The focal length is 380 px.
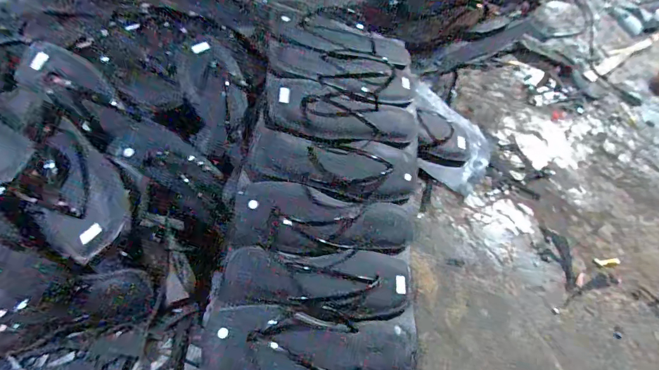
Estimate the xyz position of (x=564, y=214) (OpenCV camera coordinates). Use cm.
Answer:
(40.8, 5.1, 66.4)

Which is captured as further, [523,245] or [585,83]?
[585,83]

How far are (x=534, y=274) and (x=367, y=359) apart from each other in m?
0.301

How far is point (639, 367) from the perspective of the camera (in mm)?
535

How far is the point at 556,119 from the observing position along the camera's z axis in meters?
0.764

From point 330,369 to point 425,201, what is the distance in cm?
30.3

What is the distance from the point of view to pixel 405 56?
2.395 feet

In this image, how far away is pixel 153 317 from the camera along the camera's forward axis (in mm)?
520

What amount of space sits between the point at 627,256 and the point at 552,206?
13.3 cm

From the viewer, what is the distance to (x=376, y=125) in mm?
628

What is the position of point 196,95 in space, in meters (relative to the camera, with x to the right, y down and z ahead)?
(-0.206, -0.139, 0.591)

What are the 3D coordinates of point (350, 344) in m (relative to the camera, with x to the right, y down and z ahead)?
(0.027, 0.206, 0.493)

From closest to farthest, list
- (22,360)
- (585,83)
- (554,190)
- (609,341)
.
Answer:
(22,360) → (609,341) → (554,190) → (585,83)

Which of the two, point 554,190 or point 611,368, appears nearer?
point 611,368

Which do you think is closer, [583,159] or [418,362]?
[418,362]

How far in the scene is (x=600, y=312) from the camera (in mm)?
575

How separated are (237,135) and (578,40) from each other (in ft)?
2.605

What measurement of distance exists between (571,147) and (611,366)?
1.275 feet

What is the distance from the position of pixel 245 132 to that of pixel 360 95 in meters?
0.193

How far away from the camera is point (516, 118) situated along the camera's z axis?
0.764 meters

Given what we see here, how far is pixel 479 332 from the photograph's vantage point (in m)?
0.540

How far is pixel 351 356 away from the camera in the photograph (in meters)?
0.486

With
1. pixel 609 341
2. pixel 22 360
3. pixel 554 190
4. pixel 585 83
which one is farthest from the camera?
pixel 585 83
